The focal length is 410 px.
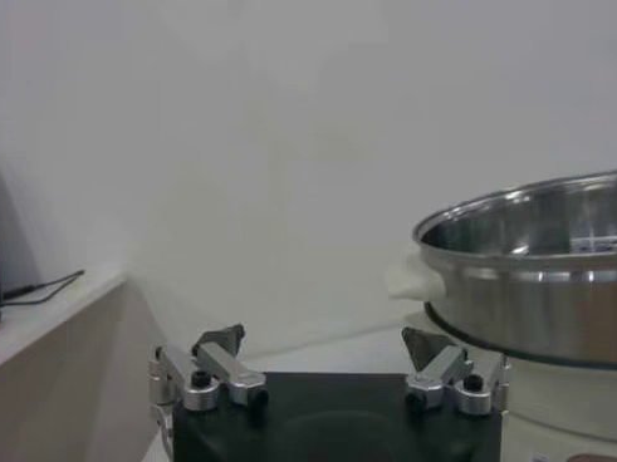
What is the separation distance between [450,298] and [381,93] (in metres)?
0.41

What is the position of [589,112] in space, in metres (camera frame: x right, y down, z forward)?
(0.430, -0.181, 0.625)

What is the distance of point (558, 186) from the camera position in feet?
1.51

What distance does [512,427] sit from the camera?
0.31m

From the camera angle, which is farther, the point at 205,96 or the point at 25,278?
the point at 25,278

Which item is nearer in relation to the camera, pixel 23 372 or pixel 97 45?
pixel 97 45

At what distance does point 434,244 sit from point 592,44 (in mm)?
452

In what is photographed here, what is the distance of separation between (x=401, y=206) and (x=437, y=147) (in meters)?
0.11

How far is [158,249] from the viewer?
0.70 meters

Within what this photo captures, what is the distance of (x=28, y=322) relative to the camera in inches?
19.84

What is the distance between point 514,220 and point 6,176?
78.0cm

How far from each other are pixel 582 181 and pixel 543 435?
0.29m

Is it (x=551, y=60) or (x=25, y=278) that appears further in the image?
(x=25, y=278)

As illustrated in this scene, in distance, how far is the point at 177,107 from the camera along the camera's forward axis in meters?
0.66

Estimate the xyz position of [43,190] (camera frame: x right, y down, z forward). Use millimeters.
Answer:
(-447, -69, 692)

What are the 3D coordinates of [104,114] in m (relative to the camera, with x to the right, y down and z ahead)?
(-0.331, -0.188, 0.669)

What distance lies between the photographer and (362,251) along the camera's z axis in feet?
2.26

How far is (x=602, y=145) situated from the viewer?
0.63m

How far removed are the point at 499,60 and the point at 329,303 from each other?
1.530 ft

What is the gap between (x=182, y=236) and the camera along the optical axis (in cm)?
69.4

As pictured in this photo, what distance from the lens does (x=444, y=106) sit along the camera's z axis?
2.108 feet
